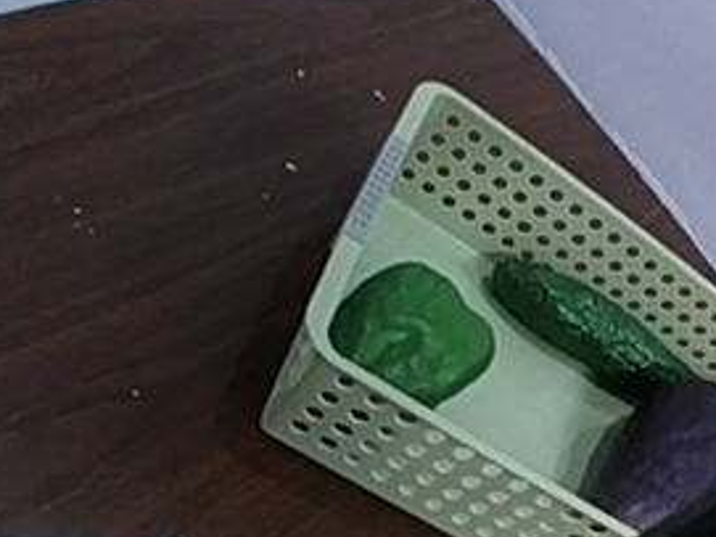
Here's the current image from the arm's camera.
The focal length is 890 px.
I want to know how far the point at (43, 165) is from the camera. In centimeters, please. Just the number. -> 43.3
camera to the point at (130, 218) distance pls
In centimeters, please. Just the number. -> 44.1
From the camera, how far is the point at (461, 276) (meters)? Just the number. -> 0.525
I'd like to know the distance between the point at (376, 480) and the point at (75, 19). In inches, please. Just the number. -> 12.6
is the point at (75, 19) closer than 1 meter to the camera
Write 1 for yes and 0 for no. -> 1
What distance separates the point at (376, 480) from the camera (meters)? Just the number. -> 0.398
